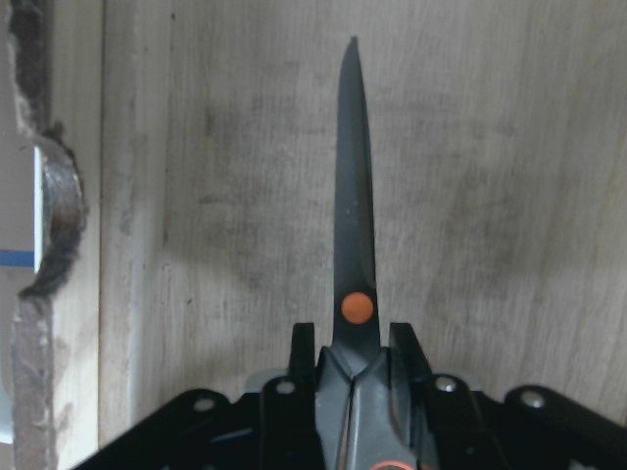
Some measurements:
<question>How far does the camera sit from the point at (265, 124)?</question>
<answer>18 centimeters</answer>
<question>How far does the camera sit from the point at (493, 342)?</question>
<answer>20 centimeters</answer>
<question>How far does the camera sit from the point at (384, 157)?</question>
<answer>18 centimeters</answer>
<question>How far does the camera sit from the point at (515, 220)?</question>
<answer>19 centimeters</answer>
<question>How far does the camera sit from the point at (88, 221)?</question>
<answer>13 centimeters</answer>
<question>How far does the camera sit from the point at (452, 164)?</question>
<answer>18 centimeters</answer>
<question>camera to the point at (246, 155) distance pls</question>
<answer>18 centimeters</answer>
